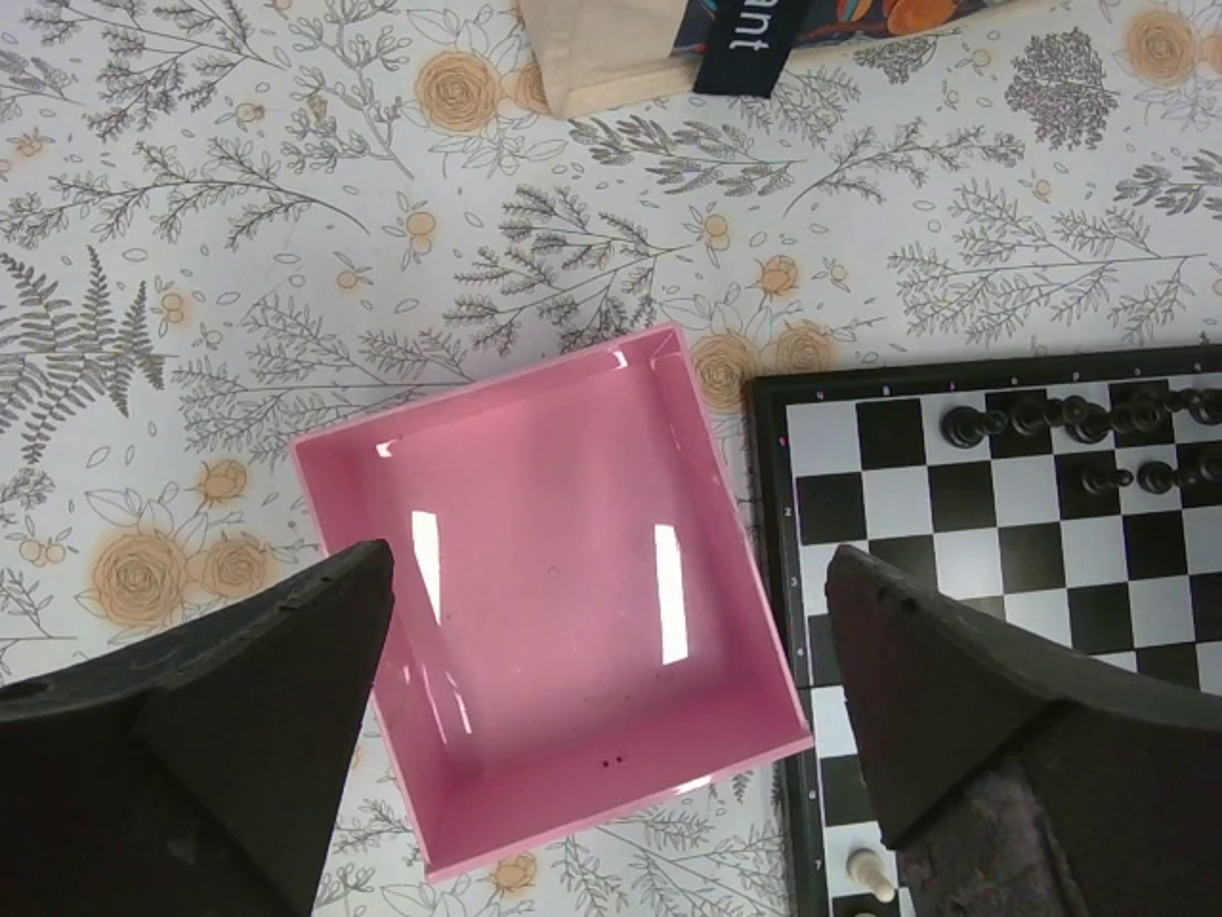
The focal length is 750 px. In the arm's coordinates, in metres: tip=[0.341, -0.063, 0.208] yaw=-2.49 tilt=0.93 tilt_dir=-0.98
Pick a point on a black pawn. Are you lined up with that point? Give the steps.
Black pawn: pixel (965, 425)
Going straight down, the gripper lands at: (569, 535)
Gap right in the picture ≈ 0.178 m
Gap up in the picture ≈ 0.053 m
Picture right, in the arm's axes = (cos(yaw), sin(yaw)) = (cos(-2.49), sin(-2.49)) = (-0.795, -0.606)
Picture up, in the arm's axes = (-sin(yaw), cos(yaw)) = (0.606, -0.795)
Move = gap right * picture right + gap up * picture up = 0.178 * (-0.795, -0.606) + 0.053 * (0.606, -0.795) = (-0.109, -0.150) m
Target = tip + move = (0.341, -0.063) + (-0.109, -0.150) = (0.232, -0.213) m
Distance to move = sqrt((-0.109)^2 + (-0.150)^2) = 0.185 m
Lined up (within 0.02 m)? 0.185 >= 0.02, so no
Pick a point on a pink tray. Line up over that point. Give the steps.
Pink tray: pixel (583, 663)
Going straight down, the gripper lands at: (569, 535)
Gap right in the picture ≈ 0.007 m
Gap up in the picture ≈ -0.058 m
Picture right, in the arm's axes = (cos(yaw), sin(yaw)) = (cos(-2.49), sin(-2.49)) = (-0.795, -0.606)
Picture up, in the arm's axes = (-sin(yaw), cos(yaw)) = (0.606, -0.795)
Move = gap right * picture right + gap up * picture up = 0.007 * (-0.795, -0.606) + (-0.058) * (0.606, -0.795) = (-0.041, 0.042) m
Target = tip + move = (0.341, -0.063) + (-0.041, 0.042) = (0.300, -0.021) m
Distance to move = sqrt((-0.041)^2 + 0.042^2) = 0.059 m
Lined up before moving (within 0.02 m)? 0.059 >= 0.02, so no
